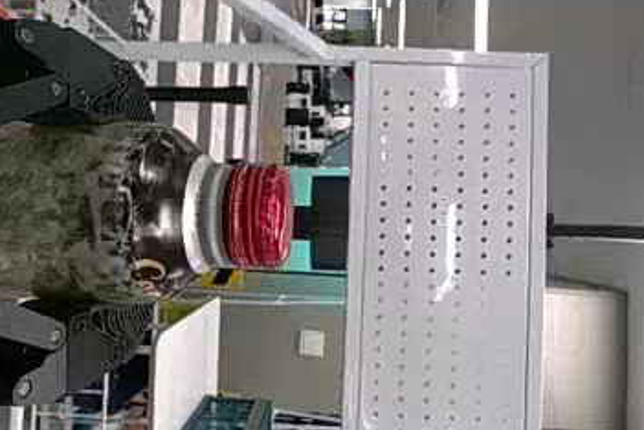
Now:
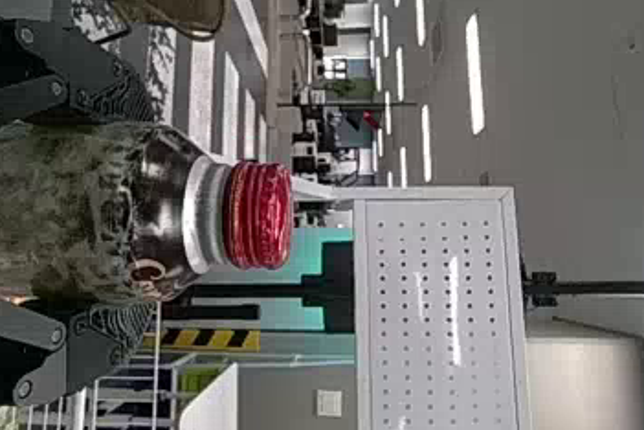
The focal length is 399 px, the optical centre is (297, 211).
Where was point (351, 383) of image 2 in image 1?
[337, 327]
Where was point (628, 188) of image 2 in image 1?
[629, 142]
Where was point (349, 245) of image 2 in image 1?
[344, 180]
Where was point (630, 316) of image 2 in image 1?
[614, 271]
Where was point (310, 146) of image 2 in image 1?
[305, 98]
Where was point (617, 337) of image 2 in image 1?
[600, 290]
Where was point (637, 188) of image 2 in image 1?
[639, 142]
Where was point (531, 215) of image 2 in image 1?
hidden
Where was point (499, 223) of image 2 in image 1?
[528, 95]
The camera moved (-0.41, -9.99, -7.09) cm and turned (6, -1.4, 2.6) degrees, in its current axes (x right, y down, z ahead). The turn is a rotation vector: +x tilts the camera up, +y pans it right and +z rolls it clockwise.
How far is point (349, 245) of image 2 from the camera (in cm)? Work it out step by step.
Same point in image 1: (344, 180)
Lens distortion: small
With the camera's turn undone = (344, 180) rotated by (-6, 1.4, -2.6) degrees = (353, 219)
Shift in y = 219 − 245 = -26 px
Pixels from centre = 219 − 211 = 8 px
Depth = (focal length × move down − pixels from centre × move ahead) / shift = (399 × (-9.99) − 8 × (-7.09)) / (-26) = (-3986.01 − (-56.72)) / (-26) = -3929.29 / (-26) = 151.1 cm
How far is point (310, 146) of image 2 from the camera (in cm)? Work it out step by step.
Same point in image 1: (305, 98)
Lens distortion: small
With the camera's turn undone = (305, 98) rotated by (-6, 1.4, -2.6) degrees = (310, 141)
Shift in y = 141 − 146 = -5 px, too small to triangulate
Depth by eye ≈ 963.4 cm
